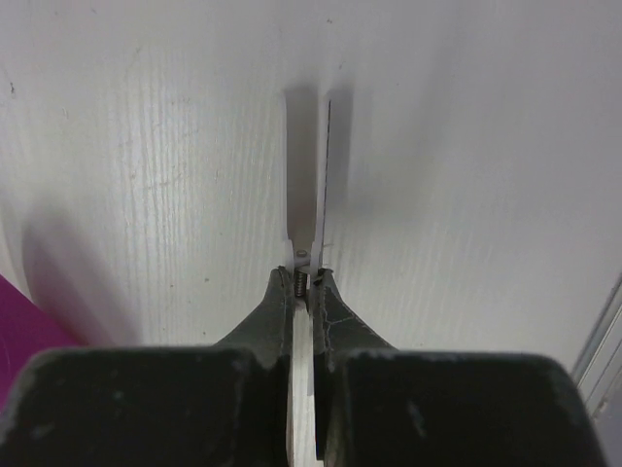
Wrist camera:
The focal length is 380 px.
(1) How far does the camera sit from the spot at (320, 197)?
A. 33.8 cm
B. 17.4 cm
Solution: B.
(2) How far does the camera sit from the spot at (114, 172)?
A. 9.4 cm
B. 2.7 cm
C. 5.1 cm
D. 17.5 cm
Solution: D.
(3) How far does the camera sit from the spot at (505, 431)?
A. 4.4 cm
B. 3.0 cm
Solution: B.
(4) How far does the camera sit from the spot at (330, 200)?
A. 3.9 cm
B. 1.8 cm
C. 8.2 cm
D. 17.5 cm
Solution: D.
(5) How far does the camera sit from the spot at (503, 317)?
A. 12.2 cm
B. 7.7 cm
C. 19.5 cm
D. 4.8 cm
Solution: C.
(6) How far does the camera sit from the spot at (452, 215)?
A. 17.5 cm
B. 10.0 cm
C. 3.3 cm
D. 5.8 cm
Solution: A.
